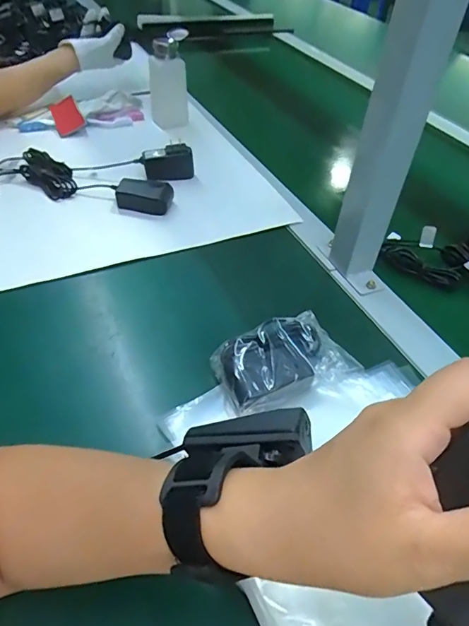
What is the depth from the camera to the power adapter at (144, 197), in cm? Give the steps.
Opposite edges: (115, 192), (172, 199)
Physical span parallel to the image plane ~ 8.0 cm
Apparent span = sqrt((172 - 115)**2 + (199 - 192)**2) = 57 px
Focal length ~ 440 px
Depth = focal length * physical span / apparent span = 440 * 8.0 / 57 = 61.8 cm
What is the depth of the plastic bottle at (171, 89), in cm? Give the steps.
Opposite edges: (165, 37), (171, 129)
Physical span parallel to the image plane ~ 16.2 cm
Apparent span = sqrt((171 - 165)**2 + (129 - 37)**2) = 92 px
Depth = focal length * physical span / apparent span = 440 * 16.2 / 92 = 77.5 cm
